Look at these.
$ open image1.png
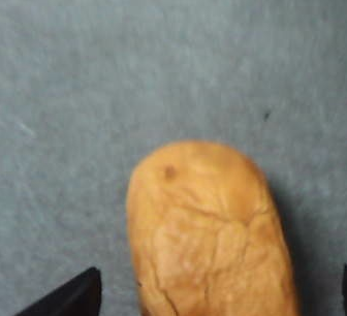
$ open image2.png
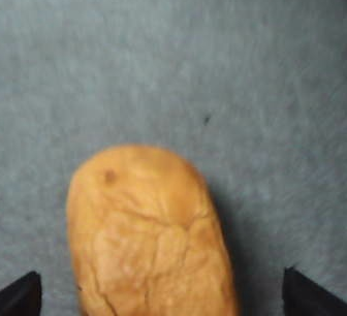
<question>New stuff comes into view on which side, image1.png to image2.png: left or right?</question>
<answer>right</answer>
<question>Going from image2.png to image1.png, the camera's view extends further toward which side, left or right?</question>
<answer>left</answer>
